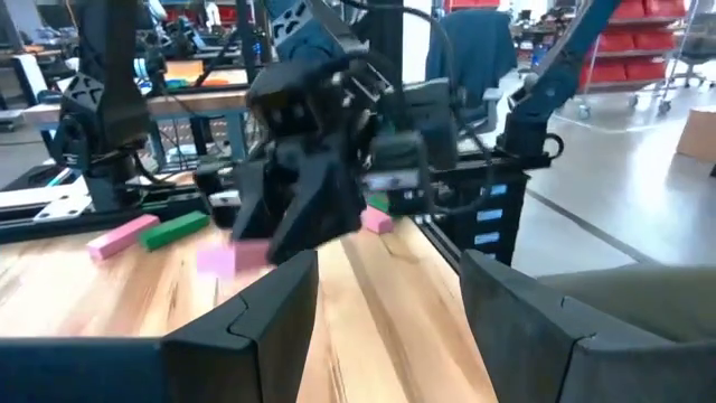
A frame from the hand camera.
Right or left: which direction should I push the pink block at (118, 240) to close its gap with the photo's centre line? right
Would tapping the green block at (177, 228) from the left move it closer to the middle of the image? yes
